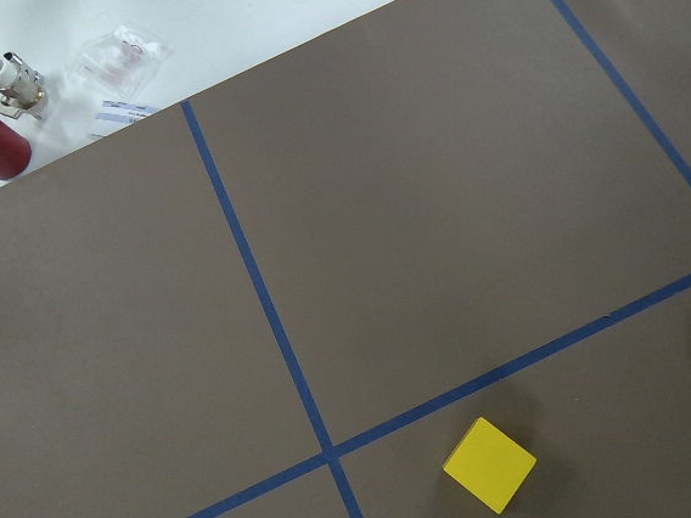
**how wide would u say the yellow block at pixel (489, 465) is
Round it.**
The yellow block at pixel (489, 465) measures 5 centimeters across.

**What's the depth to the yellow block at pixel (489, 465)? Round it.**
The yellow block at pixel (489, 465) appears at a camera distance of 43 centimeters.

